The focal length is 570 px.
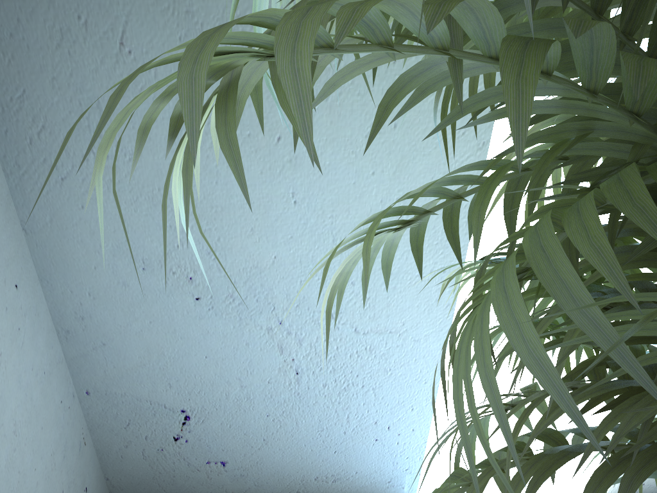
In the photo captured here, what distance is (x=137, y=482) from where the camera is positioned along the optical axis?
2.02 meters

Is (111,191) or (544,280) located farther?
(111,191)

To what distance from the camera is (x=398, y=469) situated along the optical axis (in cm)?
202

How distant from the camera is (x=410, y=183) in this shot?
1.36m

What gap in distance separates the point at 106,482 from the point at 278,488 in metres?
0.61

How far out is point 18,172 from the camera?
4.32ft

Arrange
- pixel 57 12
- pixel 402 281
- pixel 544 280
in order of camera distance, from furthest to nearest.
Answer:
pixel 402 281 → pixel 57 12 → pixel 544 280

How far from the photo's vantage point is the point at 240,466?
198 centimetres

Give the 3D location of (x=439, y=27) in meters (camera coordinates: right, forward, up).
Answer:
(0.04, 0.22, 0.08)

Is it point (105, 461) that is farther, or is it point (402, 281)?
point (105, 461)

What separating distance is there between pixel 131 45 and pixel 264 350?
0.90 metres

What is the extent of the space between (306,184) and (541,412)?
939mm

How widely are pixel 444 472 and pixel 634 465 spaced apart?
2156 mm

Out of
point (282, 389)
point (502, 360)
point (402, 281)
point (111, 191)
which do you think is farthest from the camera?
point (282, 389)

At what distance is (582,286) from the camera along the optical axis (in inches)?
7.9

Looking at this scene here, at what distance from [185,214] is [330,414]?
5.50 feet

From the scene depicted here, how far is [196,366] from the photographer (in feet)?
5.56

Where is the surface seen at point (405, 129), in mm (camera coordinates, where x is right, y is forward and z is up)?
(172, 1279, 262)

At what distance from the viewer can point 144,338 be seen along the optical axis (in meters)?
1.63

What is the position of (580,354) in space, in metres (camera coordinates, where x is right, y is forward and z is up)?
(0.23, 0.53, -0.10)

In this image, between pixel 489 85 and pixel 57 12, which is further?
pixel 57 12

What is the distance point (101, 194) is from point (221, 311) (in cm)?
138

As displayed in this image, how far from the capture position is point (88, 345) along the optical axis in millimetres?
1635
